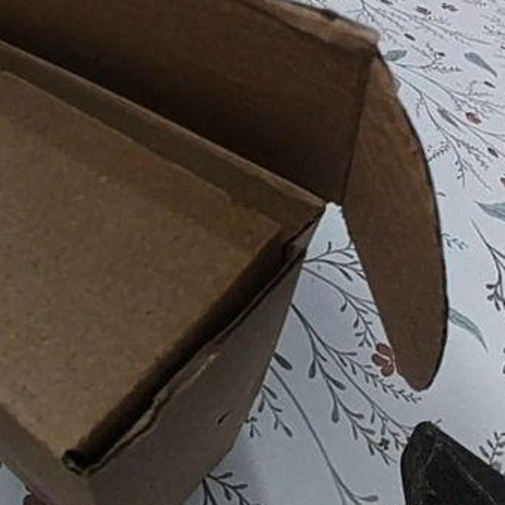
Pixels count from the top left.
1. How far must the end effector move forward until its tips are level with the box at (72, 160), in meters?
0.021 m
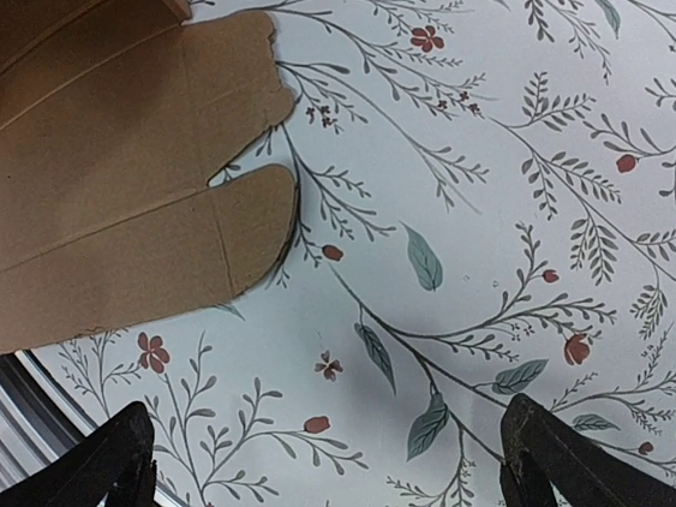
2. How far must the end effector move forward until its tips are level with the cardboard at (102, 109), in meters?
0.134 m
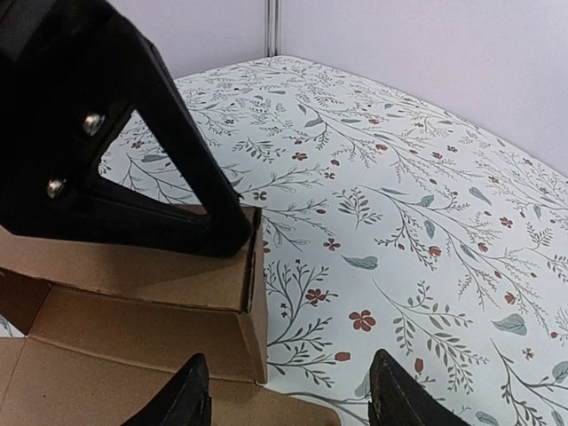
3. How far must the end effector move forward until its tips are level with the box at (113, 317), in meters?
0.067 m
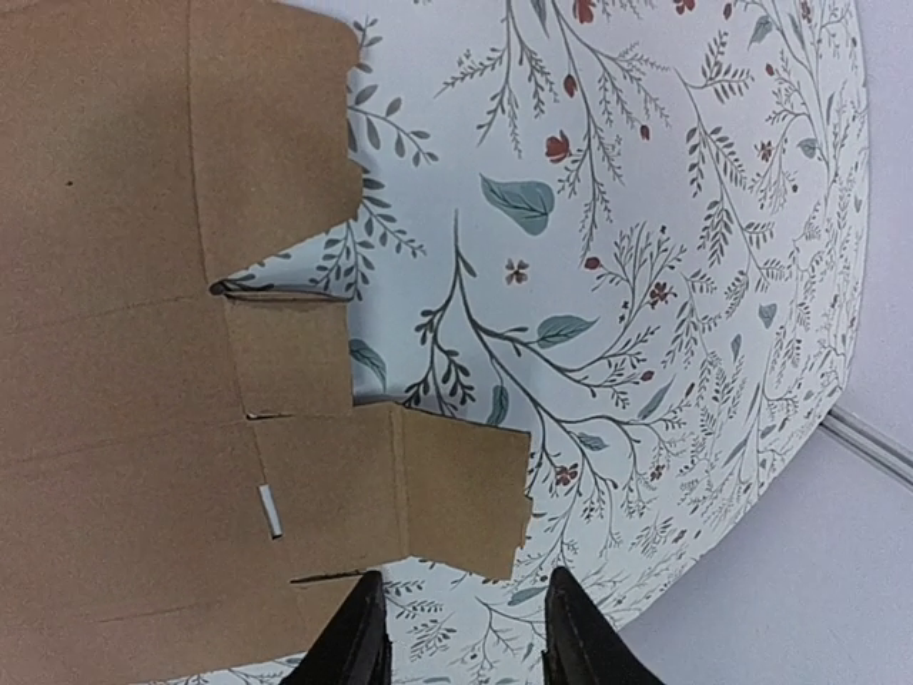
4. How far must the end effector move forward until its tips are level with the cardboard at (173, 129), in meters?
0.062 m
